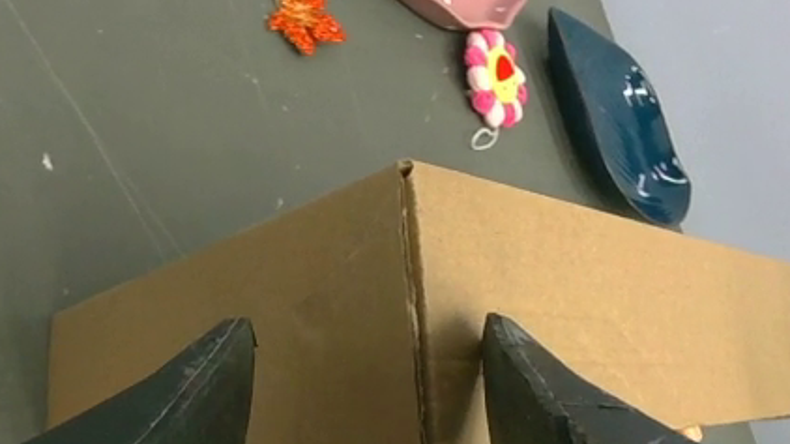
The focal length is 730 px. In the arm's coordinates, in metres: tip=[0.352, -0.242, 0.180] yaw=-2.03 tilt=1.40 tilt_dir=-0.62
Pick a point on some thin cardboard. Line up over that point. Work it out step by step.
Thin cardboard: pixel (369, 287)
Going straight down, the gripper lands at: (364, 335)
Gap right in the picture ≈ -0.004 m
Gap up in the picture ≈ 0.007 m
Picture right, in the arm's axes = (cos(yaw), sin(yaw)) = (cos(-2.03), sin(-2.03)) = (-0.443, -0.896)
Picture up, in the arm's axes = (-sin(yaw), cos(yaw)) = (0.896, -0.443)
Move = gap right × picture right + gap up × picture up = -0.004 × (-0.443, -0.896) + 0.007 × (0.896, -0.443) = (0.008, 0.000) m
Goal = tip + move = (0.352, -0.242) + (0.008, 0.000) = (0.360, -0.242) m
Length of the move = √(0.008² + 0.000²) = 0.008 m
Lined up before moving (within 0.02 m)? 0.008 < 0.02, so yes
